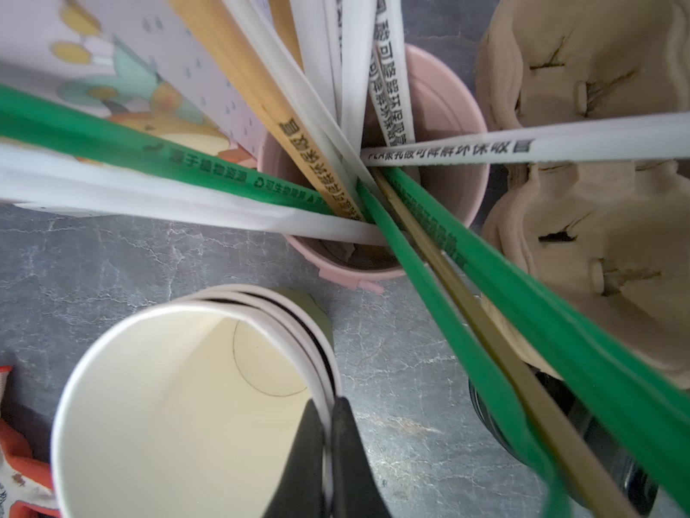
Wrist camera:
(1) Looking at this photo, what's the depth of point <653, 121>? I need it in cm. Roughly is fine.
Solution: 8cm
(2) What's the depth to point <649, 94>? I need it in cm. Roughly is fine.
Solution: 18cm
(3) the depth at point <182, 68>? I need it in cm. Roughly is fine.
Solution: 9cm
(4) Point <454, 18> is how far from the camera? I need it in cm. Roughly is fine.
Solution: 23cm
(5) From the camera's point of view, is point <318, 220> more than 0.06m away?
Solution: yes
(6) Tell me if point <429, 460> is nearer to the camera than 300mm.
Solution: yes
